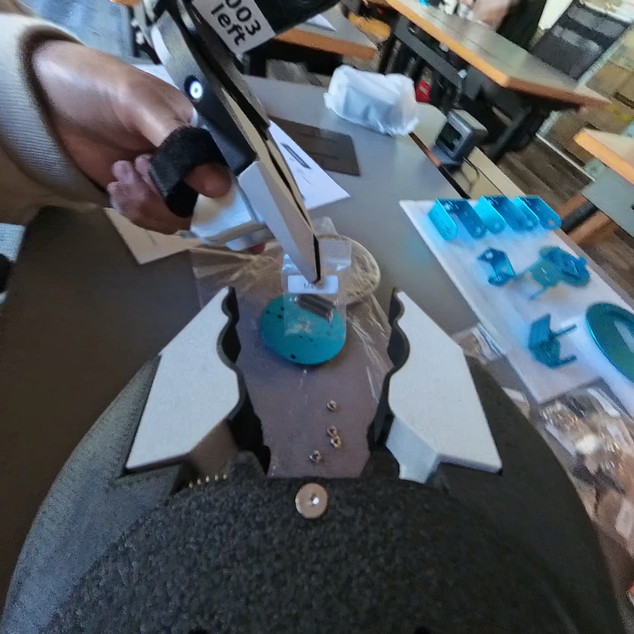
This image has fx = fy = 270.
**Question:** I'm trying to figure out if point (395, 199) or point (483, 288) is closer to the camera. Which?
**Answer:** point (483, 288)

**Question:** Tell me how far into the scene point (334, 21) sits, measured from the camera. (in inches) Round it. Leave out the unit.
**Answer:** 37

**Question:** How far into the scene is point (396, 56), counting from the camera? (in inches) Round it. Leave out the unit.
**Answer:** 87

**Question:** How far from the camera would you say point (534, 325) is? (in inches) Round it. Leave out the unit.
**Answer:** 12

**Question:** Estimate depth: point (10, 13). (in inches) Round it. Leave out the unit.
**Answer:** 7

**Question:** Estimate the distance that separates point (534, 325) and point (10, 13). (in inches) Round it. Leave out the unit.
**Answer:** 21

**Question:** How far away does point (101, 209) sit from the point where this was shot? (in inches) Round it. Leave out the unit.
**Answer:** 11

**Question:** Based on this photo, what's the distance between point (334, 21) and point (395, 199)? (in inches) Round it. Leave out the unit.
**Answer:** 40

